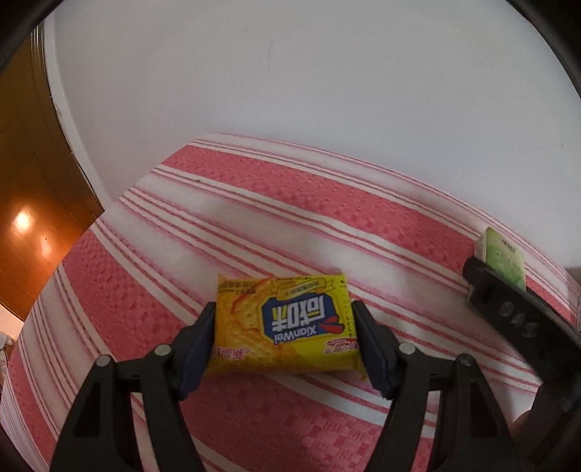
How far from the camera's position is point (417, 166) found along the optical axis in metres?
0.229

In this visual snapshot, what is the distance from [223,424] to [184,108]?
0.445m

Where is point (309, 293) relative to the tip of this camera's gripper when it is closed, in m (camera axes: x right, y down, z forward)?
(0.012, -0.011, -0.022)

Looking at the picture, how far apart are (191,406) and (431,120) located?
12.90 inches

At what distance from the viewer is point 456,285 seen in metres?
0.140

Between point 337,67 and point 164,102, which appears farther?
point 164,102

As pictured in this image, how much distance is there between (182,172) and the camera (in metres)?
0.242

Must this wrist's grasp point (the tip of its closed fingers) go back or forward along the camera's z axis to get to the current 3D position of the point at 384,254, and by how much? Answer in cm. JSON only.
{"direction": "forward", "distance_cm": 3.2}

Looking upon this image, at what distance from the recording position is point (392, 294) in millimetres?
141

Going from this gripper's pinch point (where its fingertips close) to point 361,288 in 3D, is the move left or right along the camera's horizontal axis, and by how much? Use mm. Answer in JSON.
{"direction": "right", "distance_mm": 53}

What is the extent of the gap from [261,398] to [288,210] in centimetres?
14.7

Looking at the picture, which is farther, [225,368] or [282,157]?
[282,157]

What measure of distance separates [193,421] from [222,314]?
2.86 inches

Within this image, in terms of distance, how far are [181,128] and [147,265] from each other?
33.4 cm

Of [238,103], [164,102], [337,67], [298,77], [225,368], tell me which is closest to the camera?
[225,368]

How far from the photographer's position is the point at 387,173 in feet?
0.769

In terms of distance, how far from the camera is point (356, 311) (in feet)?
0.338

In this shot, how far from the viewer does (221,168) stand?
0.242m

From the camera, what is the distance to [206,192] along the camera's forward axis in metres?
0.215

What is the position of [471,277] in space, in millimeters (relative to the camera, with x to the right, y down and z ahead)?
(137, 24, 121)

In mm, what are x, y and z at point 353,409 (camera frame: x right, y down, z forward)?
(38, 92, 97)

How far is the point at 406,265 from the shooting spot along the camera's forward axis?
15.5 centimetres

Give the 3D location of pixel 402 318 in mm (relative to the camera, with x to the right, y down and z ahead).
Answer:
(79, 48, 130)

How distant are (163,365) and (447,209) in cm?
27.3

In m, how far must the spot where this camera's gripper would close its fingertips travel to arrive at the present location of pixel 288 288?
0.024

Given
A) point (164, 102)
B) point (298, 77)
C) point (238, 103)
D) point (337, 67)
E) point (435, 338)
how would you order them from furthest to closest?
1. point (164, 102)
2. point (238, 103)
3. point (298, 77)
4. point (337, 67)
5. point (435, 338)

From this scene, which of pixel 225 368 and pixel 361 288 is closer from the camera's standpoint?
pixel 225 368
